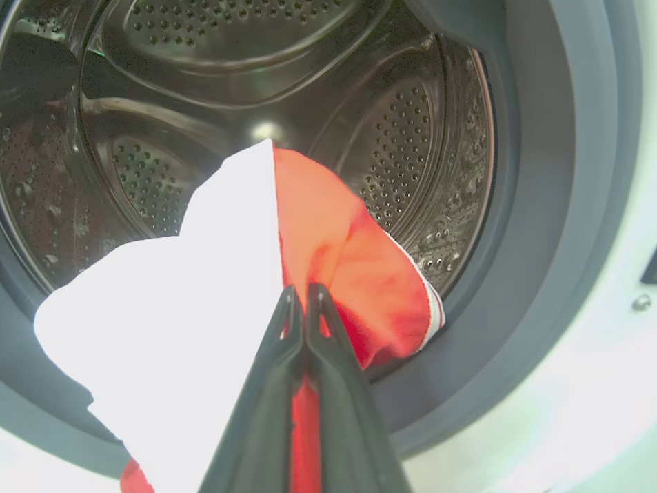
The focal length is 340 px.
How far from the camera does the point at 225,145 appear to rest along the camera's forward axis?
1.518ft

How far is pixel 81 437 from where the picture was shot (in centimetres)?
17.8

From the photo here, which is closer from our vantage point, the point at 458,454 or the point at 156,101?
the point at 458,454

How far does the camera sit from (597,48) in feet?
0.389

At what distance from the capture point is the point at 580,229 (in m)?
0.147

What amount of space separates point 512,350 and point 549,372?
0.035 meters

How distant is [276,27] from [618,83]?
374 mm

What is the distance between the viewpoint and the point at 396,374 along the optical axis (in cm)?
22.4

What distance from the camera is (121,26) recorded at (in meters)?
0.392

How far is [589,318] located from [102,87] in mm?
543

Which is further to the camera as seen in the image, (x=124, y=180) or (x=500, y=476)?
(x=124, y=180)

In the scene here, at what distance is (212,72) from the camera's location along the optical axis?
1.370 feet

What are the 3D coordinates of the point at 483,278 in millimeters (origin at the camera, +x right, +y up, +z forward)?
(87, -19, 194)

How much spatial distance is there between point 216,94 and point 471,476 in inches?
18.63

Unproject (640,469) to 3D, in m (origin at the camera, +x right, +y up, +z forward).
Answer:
(0.197, -0.140, 0.205)

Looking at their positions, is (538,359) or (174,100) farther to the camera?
(174,100)

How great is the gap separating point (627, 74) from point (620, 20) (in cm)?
1.9

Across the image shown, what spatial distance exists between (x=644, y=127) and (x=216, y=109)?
0.429 metres

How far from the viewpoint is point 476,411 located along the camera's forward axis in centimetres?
19.1

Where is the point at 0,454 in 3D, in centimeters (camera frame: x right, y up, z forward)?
(-19.6, -12.4, 17.2)

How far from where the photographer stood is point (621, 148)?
0.135 metres
